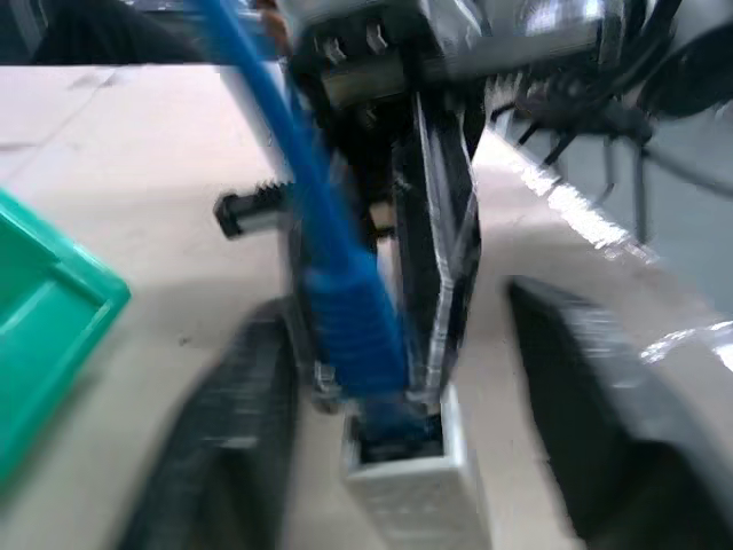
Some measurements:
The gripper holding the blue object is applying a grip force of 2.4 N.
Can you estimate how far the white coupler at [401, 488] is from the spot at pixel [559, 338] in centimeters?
3.8 cm
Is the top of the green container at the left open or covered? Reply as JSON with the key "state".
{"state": "open"}
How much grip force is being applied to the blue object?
2.4 N
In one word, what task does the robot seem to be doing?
Insertion
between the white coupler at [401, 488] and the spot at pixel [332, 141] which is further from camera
the spot at pixel [332, 141]
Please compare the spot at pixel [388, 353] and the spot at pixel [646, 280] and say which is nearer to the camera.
the spot at pixel [388, 353]
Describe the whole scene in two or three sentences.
A black robotic gripper holds a blue cable-like object with its end at the opening of a white block on a pale work surface. Part of a green plastic container is at the left, and the blurry dark fingers of the camera's own gripper are in the foreground. Some dark equipment is visible in the background at the upper right.
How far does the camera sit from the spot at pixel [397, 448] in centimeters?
7.8 cm
